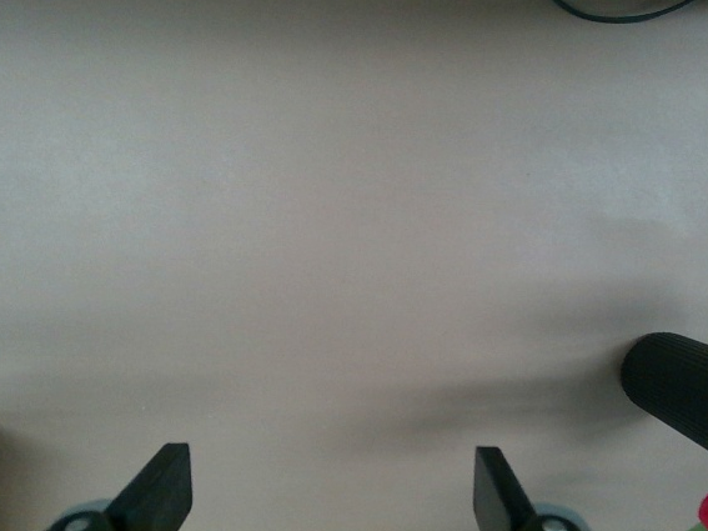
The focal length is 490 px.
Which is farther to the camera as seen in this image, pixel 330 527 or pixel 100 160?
pixel 330 527

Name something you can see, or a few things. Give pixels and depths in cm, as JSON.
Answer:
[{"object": "black ribbed cylinder", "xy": [698, 390], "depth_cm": 41.8}]

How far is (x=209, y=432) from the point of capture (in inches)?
21.86

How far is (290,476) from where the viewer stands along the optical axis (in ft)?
1.838

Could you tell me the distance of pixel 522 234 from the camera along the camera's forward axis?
53.7 cm

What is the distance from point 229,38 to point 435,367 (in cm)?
42.3

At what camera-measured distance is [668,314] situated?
54.6 centimetres

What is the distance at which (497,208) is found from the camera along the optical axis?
53.5 centimetres

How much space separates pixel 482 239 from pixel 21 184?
505 millimetres

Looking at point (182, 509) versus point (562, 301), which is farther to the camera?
point (562, 301)

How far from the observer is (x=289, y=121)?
0.526m

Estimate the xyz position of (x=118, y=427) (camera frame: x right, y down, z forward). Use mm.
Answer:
(-271, 187, 554)

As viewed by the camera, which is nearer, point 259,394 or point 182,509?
point 182,509

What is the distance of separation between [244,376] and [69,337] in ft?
0.653

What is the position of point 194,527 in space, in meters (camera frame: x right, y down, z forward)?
(-0.189, 0.311, 0.565)

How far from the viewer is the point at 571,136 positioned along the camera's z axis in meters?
0.528

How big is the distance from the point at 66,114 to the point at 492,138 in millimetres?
457

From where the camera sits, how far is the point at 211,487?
22.08 inches
